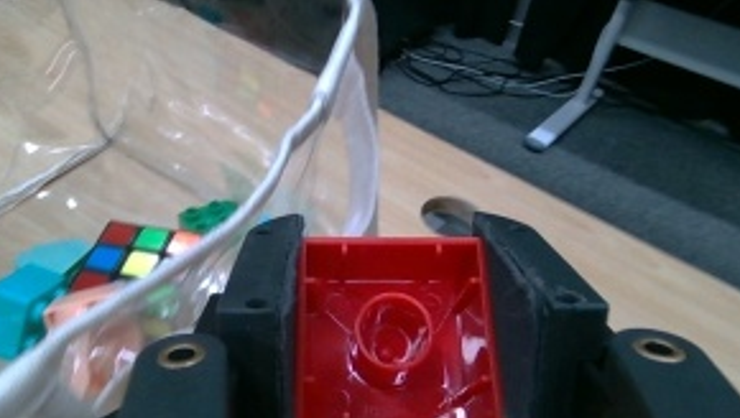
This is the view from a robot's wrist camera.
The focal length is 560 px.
Give the depth of the red brick at <396, 335> relative to the camera. Give it in centimeters. Answer in JSON. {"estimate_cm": 9.2}
Distance of the surface at <486, 253> relative to the multicoloured cube at <126, 253> (centimeters)? Answer in JSON. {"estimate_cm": 23.7}
Please report the distance between the lens and the teal block at <19, 307>. Give it in centimeters. Answer in JSON. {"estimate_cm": 22.9}
How far does the multicoloured cube at <126, 253> lie from the point of view of this shot (centimeters)? Answer in JSON. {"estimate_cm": 27.9}
